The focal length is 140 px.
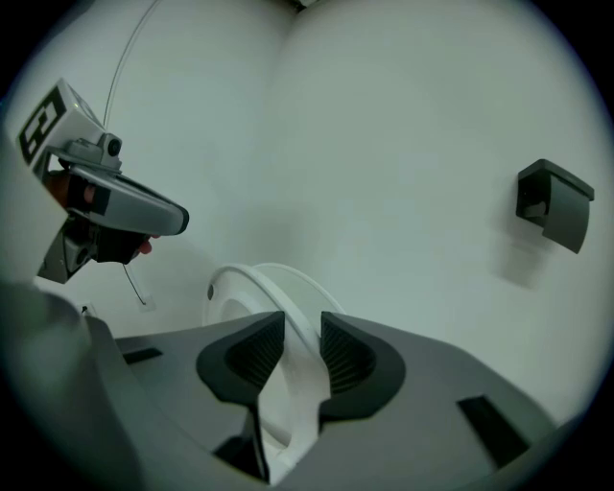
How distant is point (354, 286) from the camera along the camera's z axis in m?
0.328

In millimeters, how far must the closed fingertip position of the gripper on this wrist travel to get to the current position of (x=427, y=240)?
333

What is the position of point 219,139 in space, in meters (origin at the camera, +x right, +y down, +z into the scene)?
(-0.334, -0.400, 0.432)

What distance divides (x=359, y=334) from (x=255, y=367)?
6.9 cm

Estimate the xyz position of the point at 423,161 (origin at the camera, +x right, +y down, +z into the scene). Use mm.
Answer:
(277, -195, 259)

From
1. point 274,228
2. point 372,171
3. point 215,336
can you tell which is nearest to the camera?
point 215,336

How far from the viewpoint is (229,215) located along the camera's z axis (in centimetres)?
42.9

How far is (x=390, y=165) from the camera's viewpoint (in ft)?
0.970

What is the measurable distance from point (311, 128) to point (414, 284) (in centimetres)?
51.6

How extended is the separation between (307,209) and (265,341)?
33.1cm

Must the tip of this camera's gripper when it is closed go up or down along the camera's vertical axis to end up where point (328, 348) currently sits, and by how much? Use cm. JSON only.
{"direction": "down", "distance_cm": 2.7}

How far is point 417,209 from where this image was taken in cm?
27.8

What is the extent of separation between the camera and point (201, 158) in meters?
0.425

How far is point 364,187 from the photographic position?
12.61 inches

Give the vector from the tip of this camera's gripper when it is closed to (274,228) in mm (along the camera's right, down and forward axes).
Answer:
(-83, -96, 296)

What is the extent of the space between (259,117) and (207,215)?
1.368 feet

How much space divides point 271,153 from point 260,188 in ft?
0.399

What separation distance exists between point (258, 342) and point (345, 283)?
0.289 meters

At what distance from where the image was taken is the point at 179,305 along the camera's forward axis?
1.353ft

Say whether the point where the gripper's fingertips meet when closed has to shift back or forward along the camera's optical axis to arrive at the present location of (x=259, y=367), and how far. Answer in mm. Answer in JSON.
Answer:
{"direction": "back", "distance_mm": 29}

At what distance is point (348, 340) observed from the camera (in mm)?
74

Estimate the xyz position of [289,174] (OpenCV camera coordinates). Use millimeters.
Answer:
(-50, -204, 396)

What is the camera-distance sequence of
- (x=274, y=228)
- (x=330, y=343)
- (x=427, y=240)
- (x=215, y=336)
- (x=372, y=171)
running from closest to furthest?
(x=215, y=336) < (x=330, y=343) < (x=427, y=240) < (x=372, y=171) < (x=274, y=228)

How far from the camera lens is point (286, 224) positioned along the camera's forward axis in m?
0.394

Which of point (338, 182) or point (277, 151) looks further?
point (277, 151)

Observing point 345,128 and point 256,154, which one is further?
point 256,154

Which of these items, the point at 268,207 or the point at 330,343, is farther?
the point at 268,207
